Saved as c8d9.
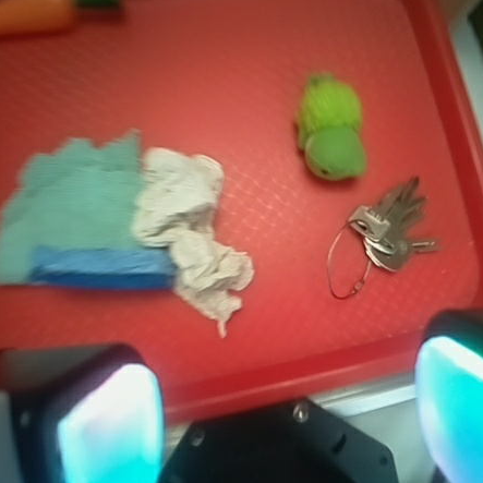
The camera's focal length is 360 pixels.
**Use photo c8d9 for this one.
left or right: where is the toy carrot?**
Left

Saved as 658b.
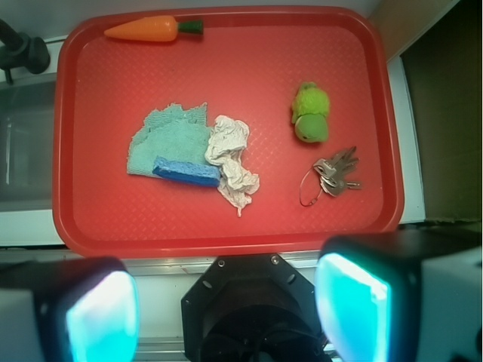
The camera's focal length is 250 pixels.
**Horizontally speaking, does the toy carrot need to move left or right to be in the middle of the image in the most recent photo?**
Right

